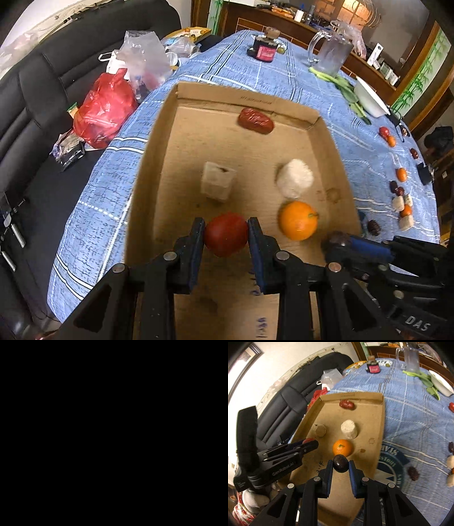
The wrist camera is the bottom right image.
closer one? the dark fruit at pixel (340, 465) / the orange at pixel (342, 447)
dark fruit
What's the camera depth reading for the spot at (275, 403)? (Unit: centimeters)
74.9
Give me the depth of the spot at (367, 415). (Unit: centimeters)
20.3
For my depth test, please say which of the spot at (328, 450) and the spot at (275, 409) is the farther object.
spot at (275, 409)
How much distance separates the camera from the spot at (376, 482)? (Unit: centimeters)
7.3
How far into the scene is the spot at (329, 452), counting from the camera? (Unit: centimeters)
19.3
Checking: how far is the spot at (389, 394) from my camera right now? (Unit: centimeters)
20.5
